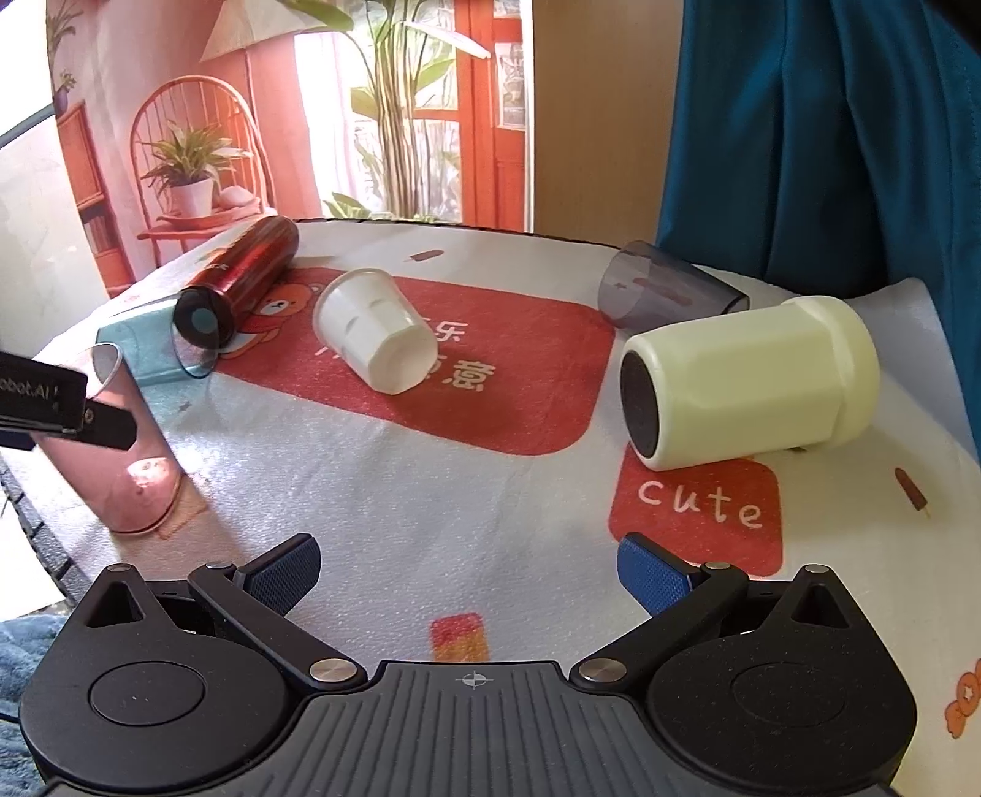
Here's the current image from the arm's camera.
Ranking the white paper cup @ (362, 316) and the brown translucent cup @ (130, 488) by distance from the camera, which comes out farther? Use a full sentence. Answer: In terms of distance to the camera, between the white paper cup @ (362, 316) and the brown translucent cup @ (130, 488) the larger belongs to the white paper cup.
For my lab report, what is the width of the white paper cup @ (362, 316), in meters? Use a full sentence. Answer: Side to side, the width of the white paper cup @ (362, 316) is about 0.053 m.
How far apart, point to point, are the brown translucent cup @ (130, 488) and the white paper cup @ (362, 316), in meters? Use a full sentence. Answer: The 3D distance between the brown translucent cup @ (130, 488) and the white paper cup @ (362, 316) comes to 0.166 m.
